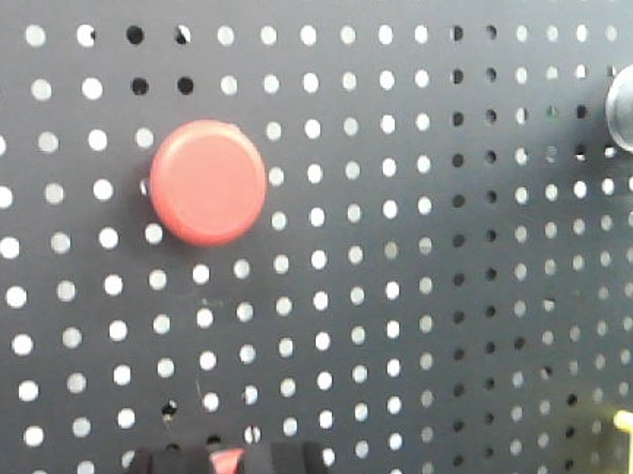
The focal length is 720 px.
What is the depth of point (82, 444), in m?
0.255
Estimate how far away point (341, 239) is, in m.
0.277
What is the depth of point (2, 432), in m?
0.244
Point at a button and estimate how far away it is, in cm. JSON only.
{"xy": [206, 171], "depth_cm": 23.2}
